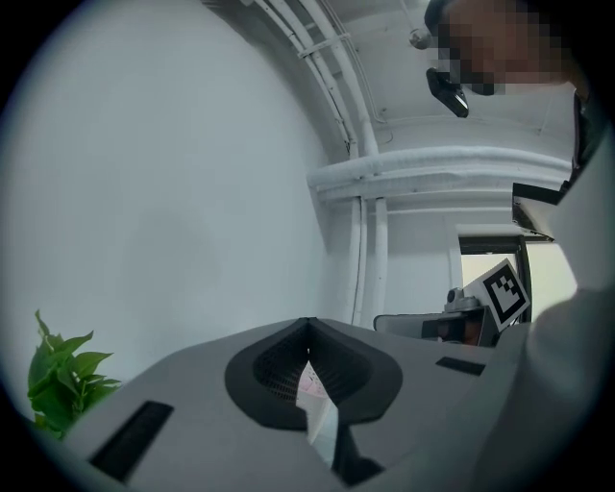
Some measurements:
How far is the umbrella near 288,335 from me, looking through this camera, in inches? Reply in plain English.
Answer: This photo doesn't show any umbrella.
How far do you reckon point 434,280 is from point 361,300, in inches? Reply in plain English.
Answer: Close to 23.9 inches.
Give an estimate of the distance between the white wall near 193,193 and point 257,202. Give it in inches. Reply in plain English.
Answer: The distance is about 11.9 inches.
